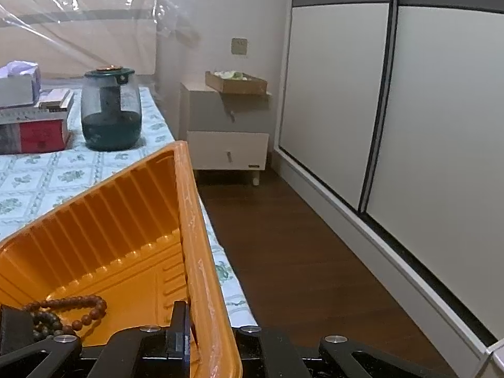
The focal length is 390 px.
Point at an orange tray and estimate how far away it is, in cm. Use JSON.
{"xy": [130, 242], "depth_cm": 32.3}
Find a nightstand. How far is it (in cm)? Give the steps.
Position in the image: (225, 131)
Opposite edges: (216, 169), (229, 93)
Size in pixels = sqrt((229 - 216)^2 + (169 - 93)^2) = 77 px
Actual size ≈ 37.8 cm
Depth = focal length * actual size / size in pixels = 390 * 37.8 / 77 = 191.5 cm
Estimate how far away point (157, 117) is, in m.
1.017
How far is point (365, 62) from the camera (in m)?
1.333
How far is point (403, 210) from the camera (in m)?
1.216
